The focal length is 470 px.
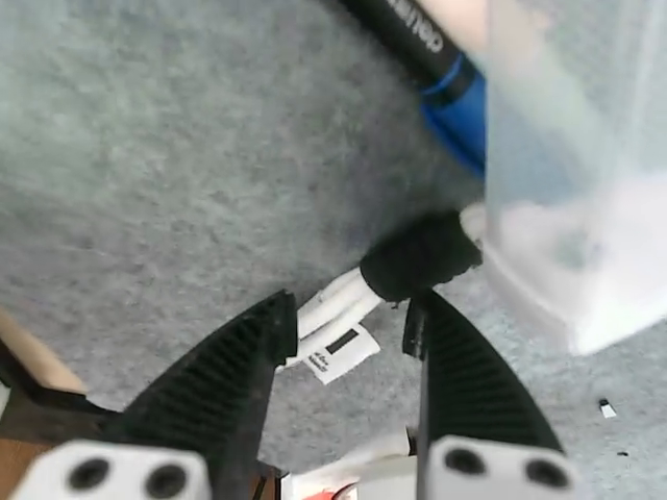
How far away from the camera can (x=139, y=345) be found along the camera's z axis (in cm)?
16.0

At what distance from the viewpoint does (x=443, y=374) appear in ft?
0.321

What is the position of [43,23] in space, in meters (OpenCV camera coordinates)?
(-0.053, -0.041, 0.088)

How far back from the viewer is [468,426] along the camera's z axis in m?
0.084

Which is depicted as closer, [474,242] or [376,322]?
[474,242]

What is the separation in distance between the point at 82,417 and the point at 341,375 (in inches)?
4.04

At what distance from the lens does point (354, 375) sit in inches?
7.08

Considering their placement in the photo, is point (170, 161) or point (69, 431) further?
point (69, 431)

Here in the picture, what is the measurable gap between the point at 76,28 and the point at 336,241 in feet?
0.249

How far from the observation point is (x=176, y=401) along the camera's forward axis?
0.299 feet

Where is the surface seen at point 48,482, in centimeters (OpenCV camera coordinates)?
(-4.1, 3.5, 6.9)

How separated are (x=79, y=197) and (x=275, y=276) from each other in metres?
0.055

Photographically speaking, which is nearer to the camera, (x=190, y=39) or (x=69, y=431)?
(x=190, y=39)

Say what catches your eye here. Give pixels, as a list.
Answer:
- cable (336, 302)

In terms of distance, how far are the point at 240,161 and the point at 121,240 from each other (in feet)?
0.138

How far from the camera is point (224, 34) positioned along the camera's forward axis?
9.1cm

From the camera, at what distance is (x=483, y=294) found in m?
0.150

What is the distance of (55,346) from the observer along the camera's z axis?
0.159 m
